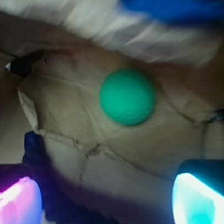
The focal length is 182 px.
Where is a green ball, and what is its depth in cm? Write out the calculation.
Location: (128, 97)
Endpoints: (102, 84), (153, 109)
Apparent span = sqrt((153 - 102)**2 + (109 - 84)**2) = 57 px
Real span ~ 4.0 cm
Distance = focal length * real span / apparent span = 182 * 4.0 / 57 = 12.8 cm
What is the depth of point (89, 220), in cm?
9.7
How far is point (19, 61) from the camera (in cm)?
13.9
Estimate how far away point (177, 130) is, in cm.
13.7
